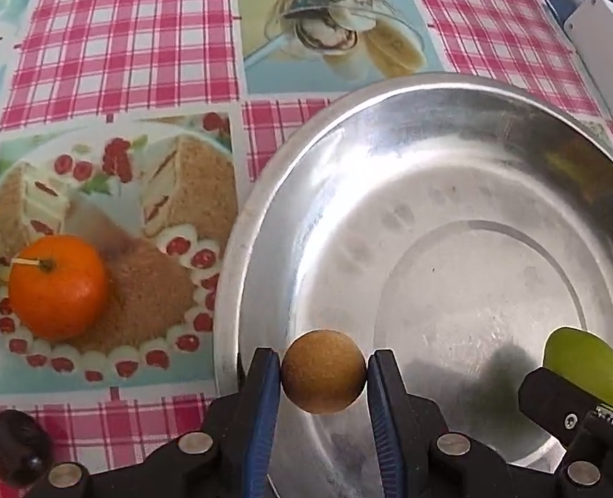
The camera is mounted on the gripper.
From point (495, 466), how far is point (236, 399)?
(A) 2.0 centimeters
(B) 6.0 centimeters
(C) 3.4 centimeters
(B)
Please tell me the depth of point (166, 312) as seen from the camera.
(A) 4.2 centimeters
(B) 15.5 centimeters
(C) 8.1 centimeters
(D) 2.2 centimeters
(B)
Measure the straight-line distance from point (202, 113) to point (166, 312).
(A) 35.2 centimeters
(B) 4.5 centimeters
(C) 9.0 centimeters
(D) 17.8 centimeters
(C)
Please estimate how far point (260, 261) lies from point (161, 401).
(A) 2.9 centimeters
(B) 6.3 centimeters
(B)
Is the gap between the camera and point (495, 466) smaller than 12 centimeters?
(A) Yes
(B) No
(A)
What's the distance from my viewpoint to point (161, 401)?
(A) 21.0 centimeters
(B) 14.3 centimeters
(B)
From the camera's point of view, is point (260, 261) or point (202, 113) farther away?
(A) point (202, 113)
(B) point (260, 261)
(A)
